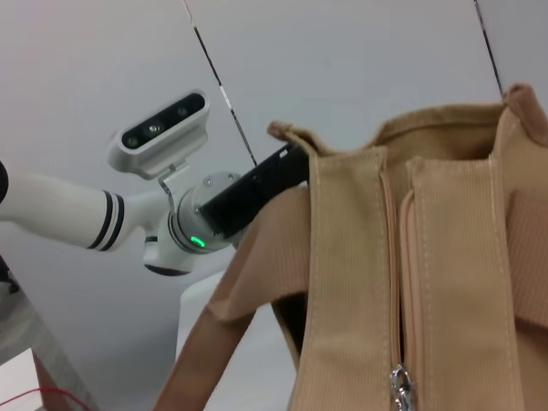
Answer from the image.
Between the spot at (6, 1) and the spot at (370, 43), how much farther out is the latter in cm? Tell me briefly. About 11 cm.
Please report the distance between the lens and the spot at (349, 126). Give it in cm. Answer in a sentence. The camera is 87 cm from the spot at (349, 126).
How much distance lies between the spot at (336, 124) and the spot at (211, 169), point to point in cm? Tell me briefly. Straight line: 21 cm.
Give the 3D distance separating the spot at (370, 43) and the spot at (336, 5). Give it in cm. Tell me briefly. Somewhere around 8 cm.
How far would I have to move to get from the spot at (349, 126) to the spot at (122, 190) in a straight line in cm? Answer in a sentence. My estimate is 36 cm.
